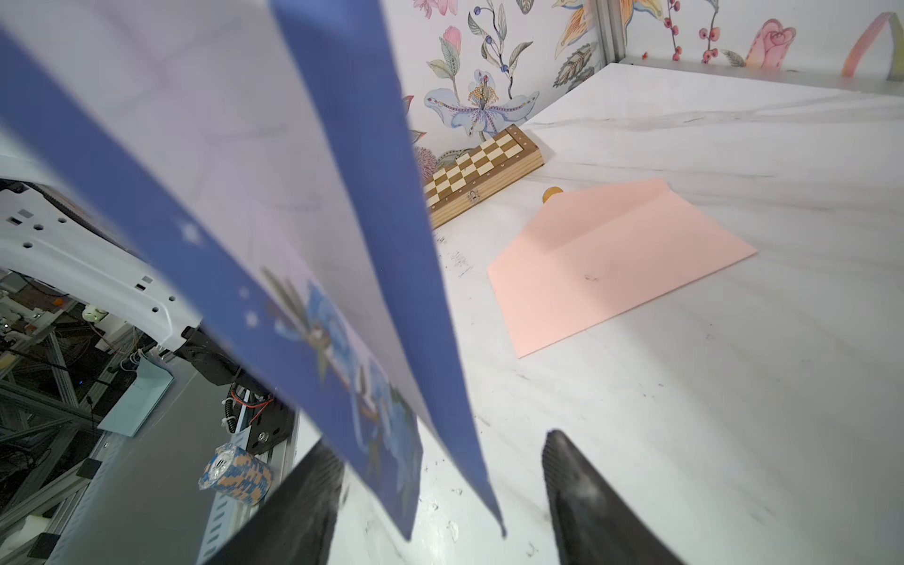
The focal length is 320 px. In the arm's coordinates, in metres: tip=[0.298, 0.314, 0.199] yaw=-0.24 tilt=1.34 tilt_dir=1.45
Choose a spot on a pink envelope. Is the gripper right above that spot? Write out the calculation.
Pink envelope: at (613, 244)
Going straight down, the gripper lands at: (572, 561)
Error right in the picture ≈ 0.116 m
Error up in the picture ≈ 0.237 m
Picture right, in the arm's axes = (cos(yaw), sin(yaw)) = (cos(-0.24), sin(-0.24)) = (0.971, -0.238)
Picture up, in the arm's axes = (-sin(yaw), cos(yaw)) = (0.238, 0.971)
Move = error right · picture right + error up · picture up = 0.116 · (0.971, -0.238) + 0.237 · (0.238, 0.971) = (0.169, 0.203) m
Target = tip + move = (0.298, 0.314) + (0.169, 0.203) = (0.467, 0.517) m
Length of the move = √(0.169² + 0.203²) = 0.264 m
Lined up (within 0.02 m)? 0.264 ≥ 0.02, so no
